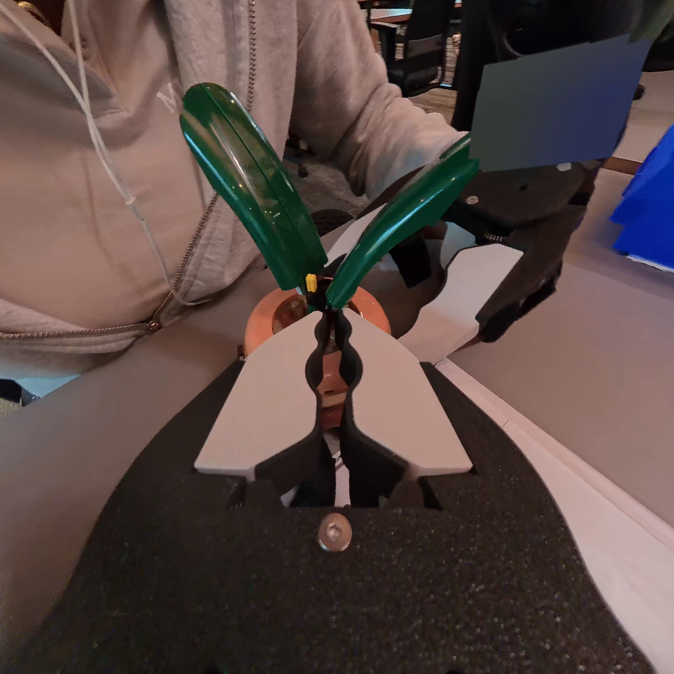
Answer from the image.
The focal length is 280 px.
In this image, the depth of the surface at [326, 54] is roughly 26.9 cm.
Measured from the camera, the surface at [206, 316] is 25.9 cm away.
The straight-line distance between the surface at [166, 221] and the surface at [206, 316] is 8.2 cm.
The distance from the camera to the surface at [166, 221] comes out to 22.4 cm.
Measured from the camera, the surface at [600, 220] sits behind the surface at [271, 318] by 17.0 cm.
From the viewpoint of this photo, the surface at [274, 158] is 11.5 cm away.
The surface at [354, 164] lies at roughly 35.0 cm from the camera.
